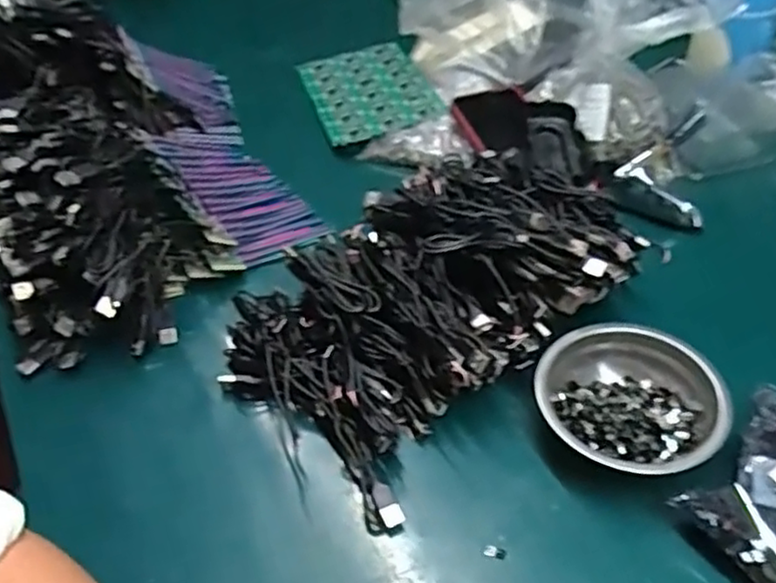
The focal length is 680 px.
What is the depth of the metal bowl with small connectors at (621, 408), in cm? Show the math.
Edges: (534, 396), (730, 397)
Actual size ~ 14.2 cm
Size in the image = sqrt((730 - 534)**2 + (397 - 396)**2) = 196 px
Distance from the camera = focal length * actual size / size in the image = 680 * 14.2 / 196 = 49.3 cm
